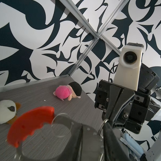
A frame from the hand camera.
gripper advance to level with the brown-and-white plush near (x=0, y=113):
0.146 m
L/R of the brown-and-white plush near (x=0, y=113) w.r.t. gripper:
left
